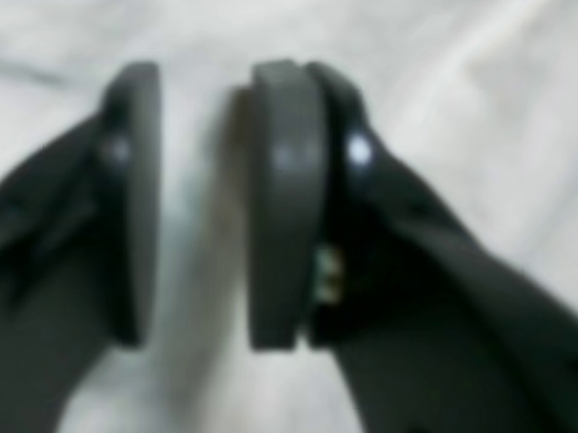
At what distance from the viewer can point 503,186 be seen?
0.180 metres

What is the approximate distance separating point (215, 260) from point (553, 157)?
0.312ft

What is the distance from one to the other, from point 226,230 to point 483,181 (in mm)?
68

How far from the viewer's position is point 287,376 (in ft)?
0.536

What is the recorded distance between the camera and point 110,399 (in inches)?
5.79

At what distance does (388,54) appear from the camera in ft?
0.550

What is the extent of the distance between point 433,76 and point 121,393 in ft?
0.348

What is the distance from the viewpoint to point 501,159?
18.0 cm

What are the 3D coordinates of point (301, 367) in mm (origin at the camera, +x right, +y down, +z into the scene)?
(2, 35, 164)

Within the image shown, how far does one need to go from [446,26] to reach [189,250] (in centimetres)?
8.6

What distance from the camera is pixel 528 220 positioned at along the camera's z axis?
18.5cm

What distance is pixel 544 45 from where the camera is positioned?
18.5cm

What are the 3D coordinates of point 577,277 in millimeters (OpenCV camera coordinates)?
(77, 16, 195)

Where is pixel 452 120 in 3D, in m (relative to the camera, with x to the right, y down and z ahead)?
(0.041, -0.025, 0.175)

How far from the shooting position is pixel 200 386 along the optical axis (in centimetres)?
15.5

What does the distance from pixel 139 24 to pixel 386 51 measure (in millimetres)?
61

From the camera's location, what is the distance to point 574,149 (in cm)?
18.9
